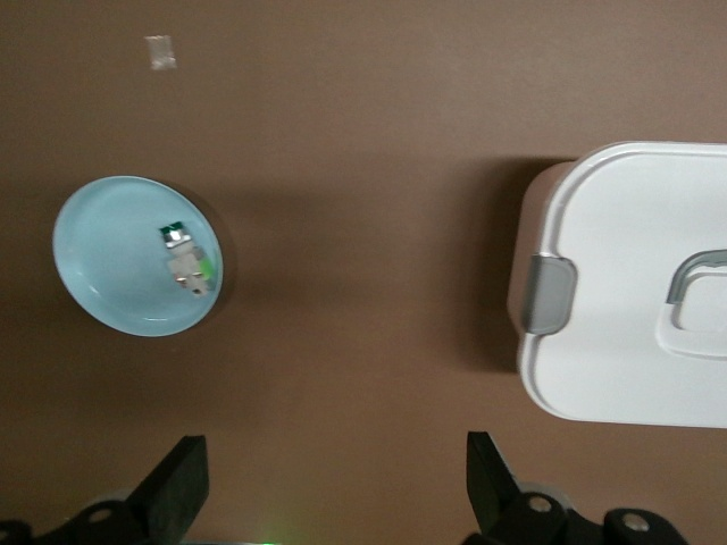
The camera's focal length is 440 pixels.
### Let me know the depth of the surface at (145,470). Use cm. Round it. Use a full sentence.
The surface at (145,470) appears at a camera distance of 59 cm.

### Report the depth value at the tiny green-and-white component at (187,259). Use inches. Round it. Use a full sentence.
The tiny green-and-white component at (187,259) lies at roughly 18 in from the camera.

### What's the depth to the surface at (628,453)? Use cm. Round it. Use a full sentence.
The distance from the camera to the surface at (628,453) is 58 cm.

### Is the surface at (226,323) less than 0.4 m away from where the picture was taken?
No.

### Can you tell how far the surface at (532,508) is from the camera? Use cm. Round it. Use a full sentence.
The range from the camera to the surface at (532,508) is 10 cm.

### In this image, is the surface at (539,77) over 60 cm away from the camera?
No.

